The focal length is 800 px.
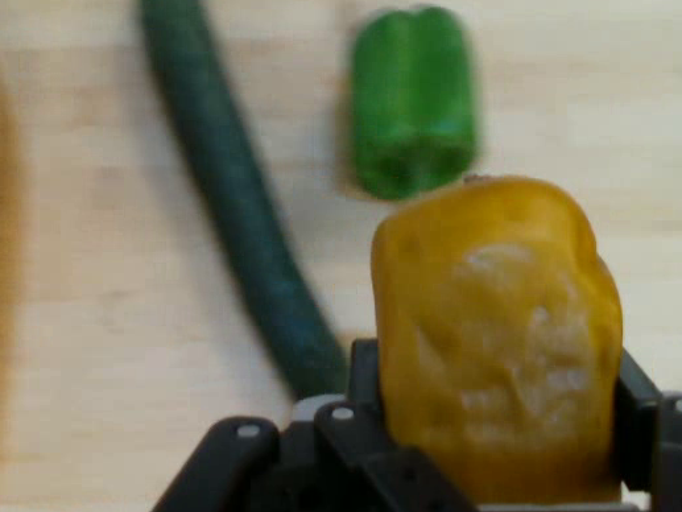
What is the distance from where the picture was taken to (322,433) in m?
0.130

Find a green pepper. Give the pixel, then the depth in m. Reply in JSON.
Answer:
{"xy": [412, 99], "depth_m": 0.352}

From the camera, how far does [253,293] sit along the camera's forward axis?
369 mm

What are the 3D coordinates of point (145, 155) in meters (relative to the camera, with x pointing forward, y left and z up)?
(0.420, 0.103, 0.053)

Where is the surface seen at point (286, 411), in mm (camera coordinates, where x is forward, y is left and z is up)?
(381, 26, -74)

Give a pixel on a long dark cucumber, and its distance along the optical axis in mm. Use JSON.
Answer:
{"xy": [231, 207], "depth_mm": 376}

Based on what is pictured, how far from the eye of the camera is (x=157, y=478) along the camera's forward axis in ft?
1.233

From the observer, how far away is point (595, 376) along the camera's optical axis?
0.466 feet

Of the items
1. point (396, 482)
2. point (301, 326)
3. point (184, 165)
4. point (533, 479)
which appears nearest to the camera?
point (396, 482)

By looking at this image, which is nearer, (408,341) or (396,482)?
(396,482)

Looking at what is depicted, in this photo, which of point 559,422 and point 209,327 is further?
point 209,327

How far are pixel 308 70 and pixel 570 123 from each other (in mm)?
140

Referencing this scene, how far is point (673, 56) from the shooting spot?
16.50 inches

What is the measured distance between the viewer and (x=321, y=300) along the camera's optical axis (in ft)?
1.292

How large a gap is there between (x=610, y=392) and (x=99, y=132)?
34.3 centimetres

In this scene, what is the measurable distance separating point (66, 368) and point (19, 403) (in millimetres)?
27

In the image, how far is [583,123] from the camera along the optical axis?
41.1cm

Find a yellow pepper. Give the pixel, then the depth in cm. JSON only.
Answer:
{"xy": [497, 333], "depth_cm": 13.9}

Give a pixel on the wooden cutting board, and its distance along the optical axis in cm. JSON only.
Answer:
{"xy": [98, 359], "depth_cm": 39.2}

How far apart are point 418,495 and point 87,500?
30.8cm

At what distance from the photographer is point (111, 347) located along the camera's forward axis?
39.3 centimetres
